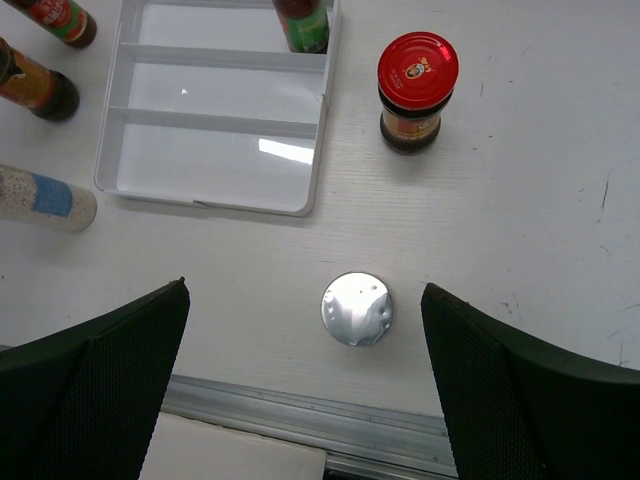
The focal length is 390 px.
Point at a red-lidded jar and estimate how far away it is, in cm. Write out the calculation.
Position in the image: (418, 64)
Endpoints: (379, 92), (452, 92)
Apparent size = 452 − 379 = 73 px
Real size ≈ 5.9 cm
Depth = focal length × real size ÷ apparent size = 390 × 5.9 ÷ 73 = 31.5 cm
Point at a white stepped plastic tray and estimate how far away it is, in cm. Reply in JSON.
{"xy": [216, 112], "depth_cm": 49.1}
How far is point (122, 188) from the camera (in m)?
0.504
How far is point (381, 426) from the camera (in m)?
0.440
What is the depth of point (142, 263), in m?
0.496
